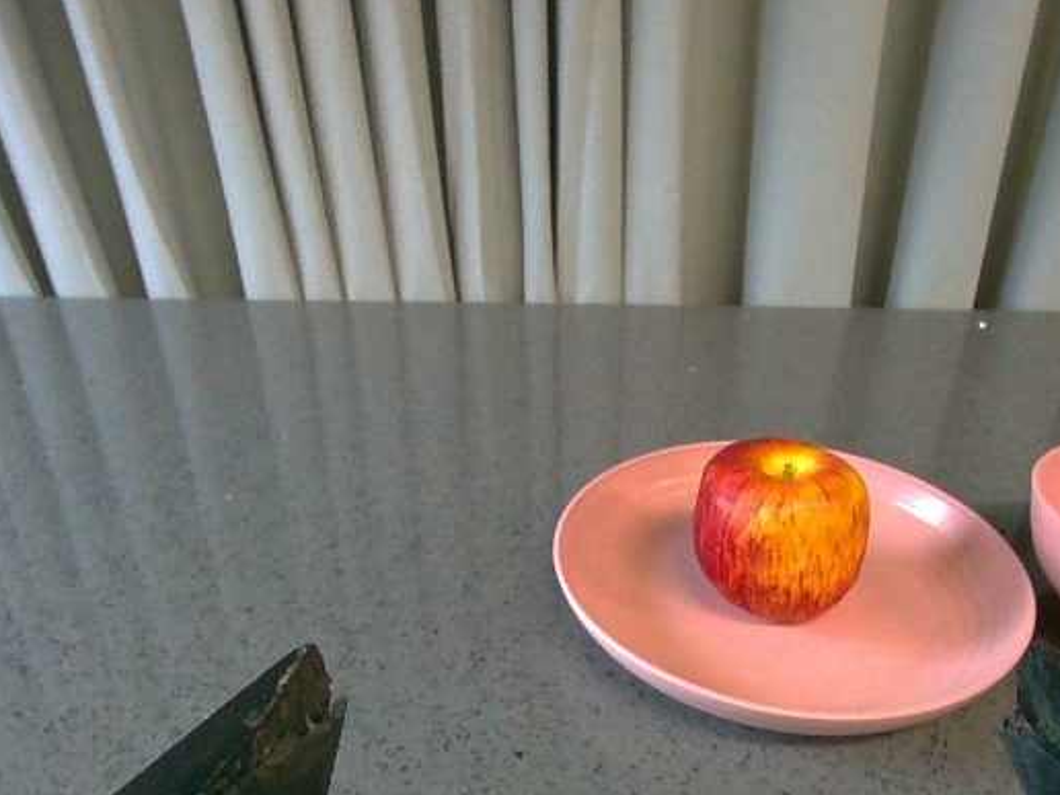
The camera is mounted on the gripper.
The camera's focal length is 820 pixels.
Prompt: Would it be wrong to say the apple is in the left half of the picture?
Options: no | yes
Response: yes

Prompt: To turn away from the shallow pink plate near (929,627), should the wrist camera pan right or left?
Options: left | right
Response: left

